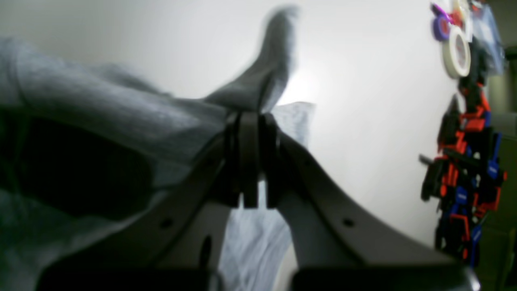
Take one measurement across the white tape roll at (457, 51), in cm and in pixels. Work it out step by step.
Actual size ~ 13.0 cm
Edge pixels: (452, 25), (460, 76)
Apparent size = sqrt((460 - 452)**2 + (76 - 25)**2) = 52 px
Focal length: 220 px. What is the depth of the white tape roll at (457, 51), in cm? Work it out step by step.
Depth = focal length * actual size / apparent size = 220 * 13.0 / 52 = 55.0 cm
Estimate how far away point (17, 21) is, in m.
0.147
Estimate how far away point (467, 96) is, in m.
0.569
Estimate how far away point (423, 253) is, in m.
0.048
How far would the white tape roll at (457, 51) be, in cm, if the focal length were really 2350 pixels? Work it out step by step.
Depth = focal length * actual size / apparent size = 2350 * 13.0 / 52 = 587.5 cm
